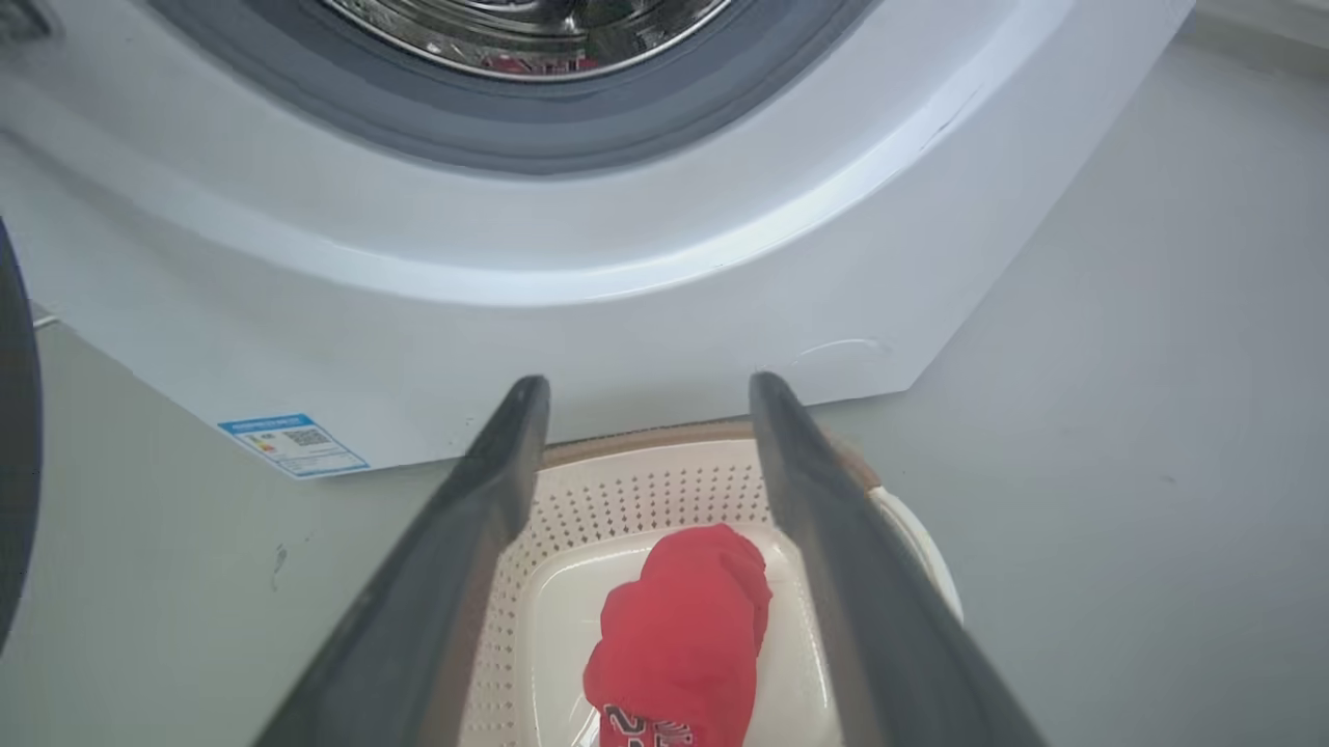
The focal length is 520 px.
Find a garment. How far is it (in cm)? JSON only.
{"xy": [680, 634], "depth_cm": 34.1}
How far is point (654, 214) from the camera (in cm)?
30.7
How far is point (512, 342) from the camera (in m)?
0.355
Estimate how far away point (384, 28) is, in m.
0.284
